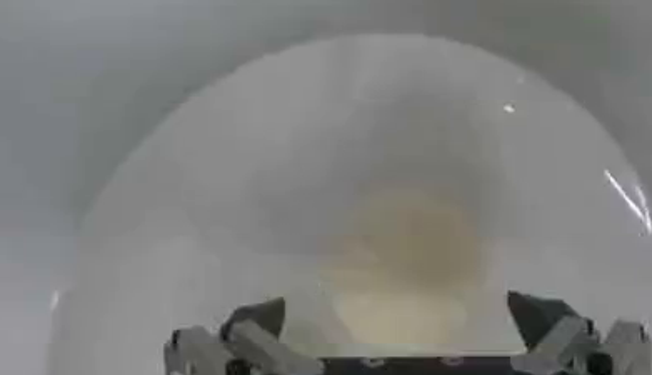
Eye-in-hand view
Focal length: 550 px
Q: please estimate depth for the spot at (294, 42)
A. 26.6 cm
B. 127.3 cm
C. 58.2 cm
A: A
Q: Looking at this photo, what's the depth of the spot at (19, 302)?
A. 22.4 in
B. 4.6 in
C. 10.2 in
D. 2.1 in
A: C
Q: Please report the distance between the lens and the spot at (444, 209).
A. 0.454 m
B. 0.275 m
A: B
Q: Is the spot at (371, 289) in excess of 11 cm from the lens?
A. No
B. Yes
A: B
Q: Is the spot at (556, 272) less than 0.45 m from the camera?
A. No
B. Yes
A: B
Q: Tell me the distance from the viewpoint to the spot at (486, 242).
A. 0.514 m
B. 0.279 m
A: B
